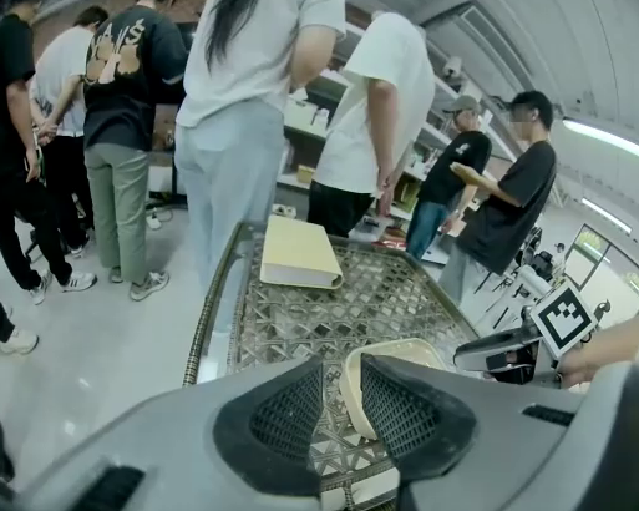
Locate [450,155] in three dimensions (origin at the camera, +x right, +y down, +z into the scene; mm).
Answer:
(849, -676, 996)

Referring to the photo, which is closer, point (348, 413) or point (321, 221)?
point (348, 413)

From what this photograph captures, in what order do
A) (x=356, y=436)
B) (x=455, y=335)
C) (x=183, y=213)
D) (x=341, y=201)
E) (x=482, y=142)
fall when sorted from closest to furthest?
1. (x=356, y=436)
2. (x=455, y=335)
3. (x=341, y=201)
4. (x=482, y=142)
5. (x=183, y=213)

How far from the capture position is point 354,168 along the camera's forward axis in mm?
610

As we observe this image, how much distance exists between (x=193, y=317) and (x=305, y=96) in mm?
1527

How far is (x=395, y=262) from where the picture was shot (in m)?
0.602

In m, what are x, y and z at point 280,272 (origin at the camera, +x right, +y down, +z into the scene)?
(-0.069, 0.030, 0.334)

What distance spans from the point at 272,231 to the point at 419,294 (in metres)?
0.424

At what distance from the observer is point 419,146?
70.07 inches

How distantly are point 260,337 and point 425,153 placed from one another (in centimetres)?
235.4

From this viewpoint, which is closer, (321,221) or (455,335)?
(455,335)

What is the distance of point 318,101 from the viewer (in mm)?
1535

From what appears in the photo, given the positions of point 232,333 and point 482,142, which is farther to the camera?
point 482,142

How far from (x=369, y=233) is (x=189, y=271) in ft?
4.930

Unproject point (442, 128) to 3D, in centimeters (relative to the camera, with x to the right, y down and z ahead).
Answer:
(143.8, -153.8, 174.2)

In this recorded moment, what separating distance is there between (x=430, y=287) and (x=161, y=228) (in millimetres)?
1869

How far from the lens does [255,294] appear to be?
1.047ft

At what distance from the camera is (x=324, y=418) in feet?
0.617

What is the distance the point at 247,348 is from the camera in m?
0.236

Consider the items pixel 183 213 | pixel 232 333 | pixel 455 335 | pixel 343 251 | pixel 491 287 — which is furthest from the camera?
pixel 491 287

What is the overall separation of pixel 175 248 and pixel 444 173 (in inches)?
75.97

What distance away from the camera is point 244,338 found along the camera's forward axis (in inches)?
9.69

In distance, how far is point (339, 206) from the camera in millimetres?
681
